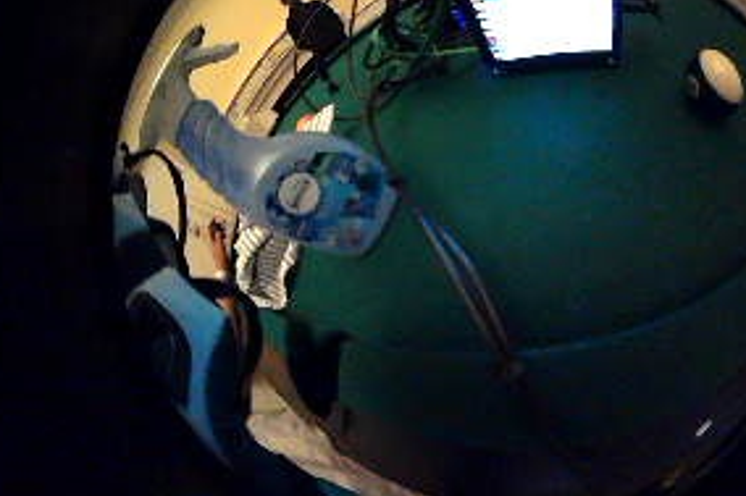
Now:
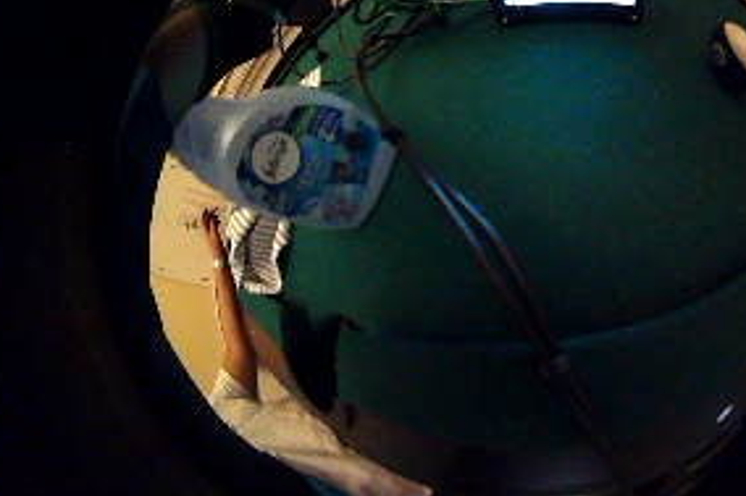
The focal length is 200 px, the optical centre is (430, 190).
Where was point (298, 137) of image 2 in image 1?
[318, 178]
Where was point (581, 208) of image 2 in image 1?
[554, 241]
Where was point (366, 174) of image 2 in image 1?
[373, 210]
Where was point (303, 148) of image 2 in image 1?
[322, 187]
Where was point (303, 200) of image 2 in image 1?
[319, 230]
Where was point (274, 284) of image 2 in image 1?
[279, 300]
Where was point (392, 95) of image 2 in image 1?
[397, 137]
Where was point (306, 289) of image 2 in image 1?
[310, 308]
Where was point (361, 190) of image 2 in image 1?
[368, 223]
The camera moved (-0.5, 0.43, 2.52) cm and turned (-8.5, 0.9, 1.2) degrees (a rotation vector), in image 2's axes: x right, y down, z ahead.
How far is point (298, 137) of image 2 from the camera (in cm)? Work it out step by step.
Same point in image 1: (318, 178)
Lens distortion: too large to triangulate
Depth ≈ 9.8 cm
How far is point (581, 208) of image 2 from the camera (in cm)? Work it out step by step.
Same point in image 1: (554, 241)
Lens distortion: too large to triangulate
Depth ≈ 9.3 cm
